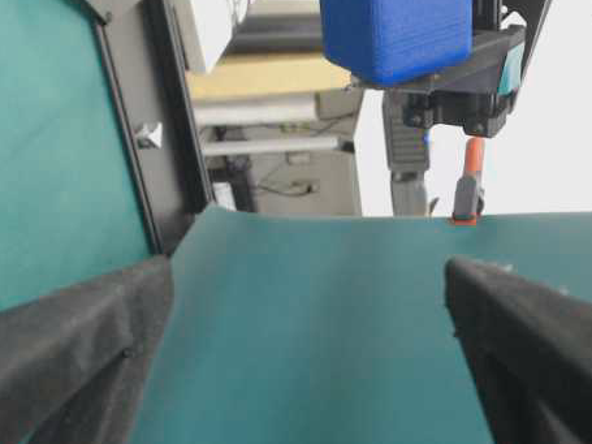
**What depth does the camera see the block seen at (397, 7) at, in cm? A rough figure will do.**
I'd estimate 27 cm.

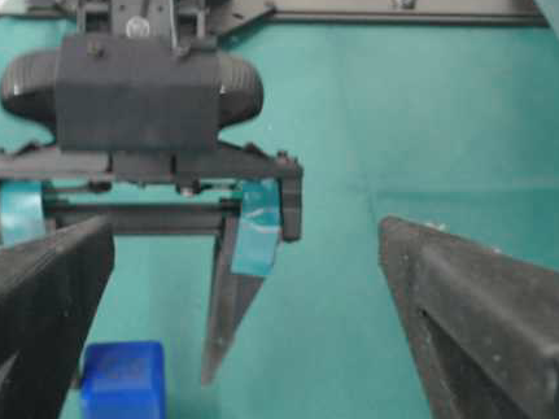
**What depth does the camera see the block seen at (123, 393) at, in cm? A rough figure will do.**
I'd estimate 36 cm.

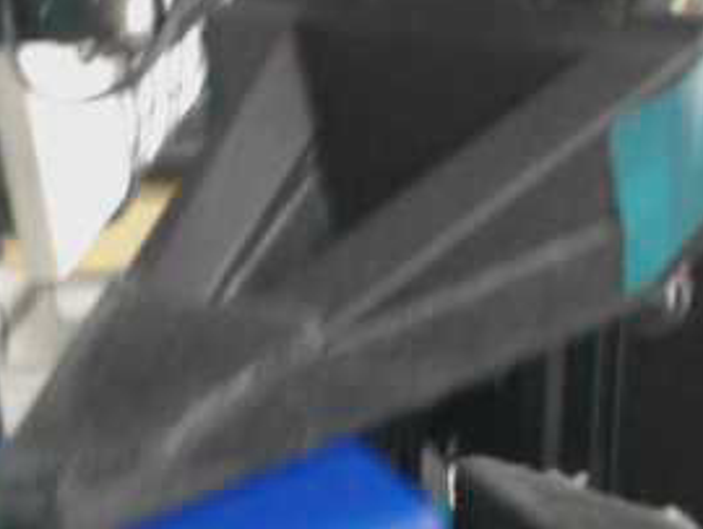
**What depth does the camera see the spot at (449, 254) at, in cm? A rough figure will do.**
I'd estimate 16 cm.

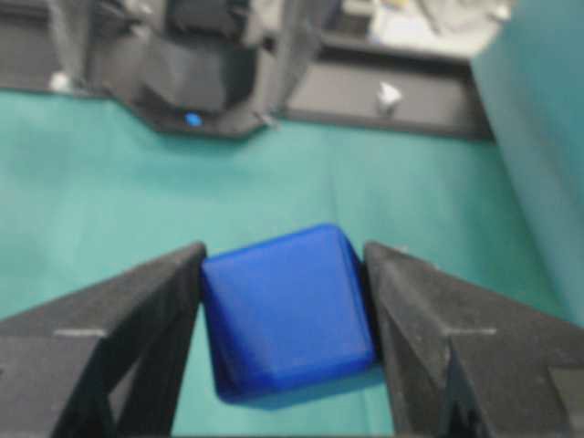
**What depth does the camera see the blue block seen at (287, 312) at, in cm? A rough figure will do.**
I'd estimate 13 cm.

